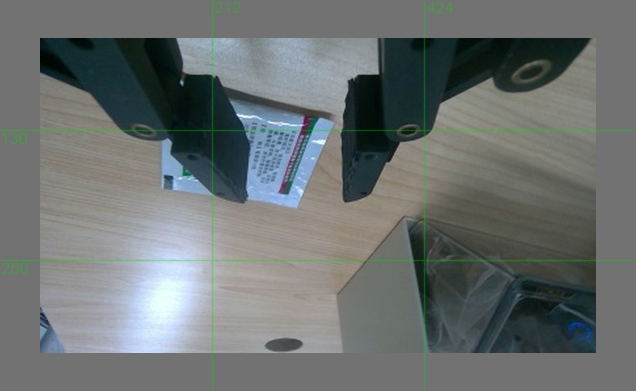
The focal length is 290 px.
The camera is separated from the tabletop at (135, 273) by 24.0 centimetres.
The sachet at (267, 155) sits 16.0 centimetres from the camera.
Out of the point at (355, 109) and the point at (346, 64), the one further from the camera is the point at (346, 64).
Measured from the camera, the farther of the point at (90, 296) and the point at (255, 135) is the point at (90, 296).
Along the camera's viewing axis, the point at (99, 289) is 25.2 centimetres out.
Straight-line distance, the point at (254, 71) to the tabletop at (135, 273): 20.4 centimetres.
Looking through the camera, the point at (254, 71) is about 13.8 centimetres away.
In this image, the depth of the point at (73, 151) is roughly 16.2 centimetres.
